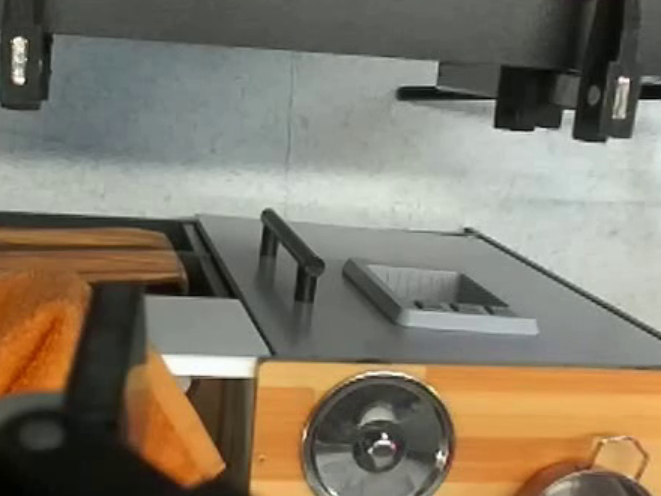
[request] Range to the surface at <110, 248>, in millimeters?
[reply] 1202 millimeters
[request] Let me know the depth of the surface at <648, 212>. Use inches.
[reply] 59.5 inches
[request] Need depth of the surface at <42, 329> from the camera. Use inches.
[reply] 26.2 inches
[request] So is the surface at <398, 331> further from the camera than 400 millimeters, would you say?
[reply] yes
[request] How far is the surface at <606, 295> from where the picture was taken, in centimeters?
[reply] 152.5 centimeters
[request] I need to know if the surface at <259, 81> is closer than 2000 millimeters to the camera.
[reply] yes
